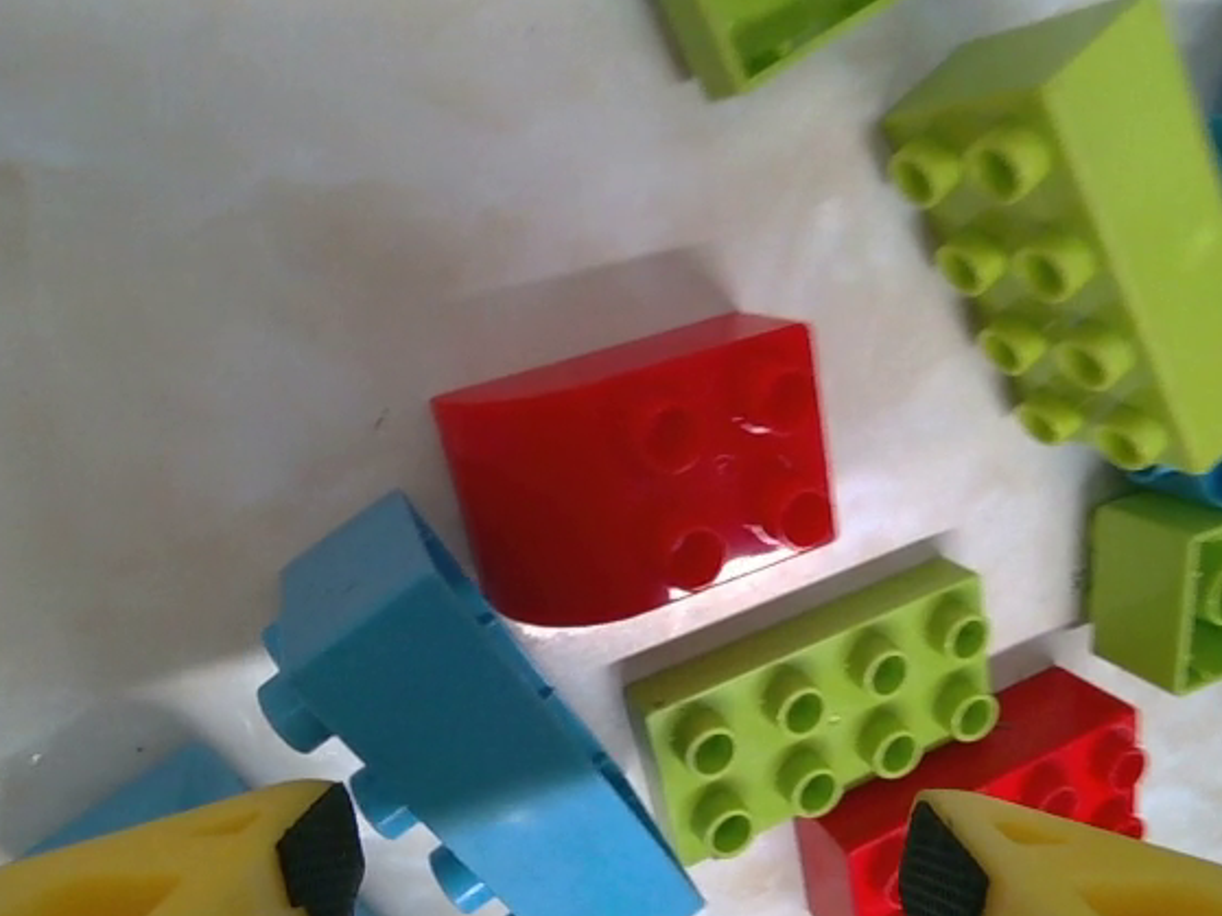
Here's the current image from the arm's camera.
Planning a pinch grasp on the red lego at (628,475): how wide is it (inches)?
1.3 inches
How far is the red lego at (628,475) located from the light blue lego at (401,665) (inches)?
1.4 inches
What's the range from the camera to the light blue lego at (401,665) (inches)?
3.6 inches
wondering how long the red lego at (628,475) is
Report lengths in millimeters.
49 millimeters
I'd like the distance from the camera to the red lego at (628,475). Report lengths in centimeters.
10.8 centimeters
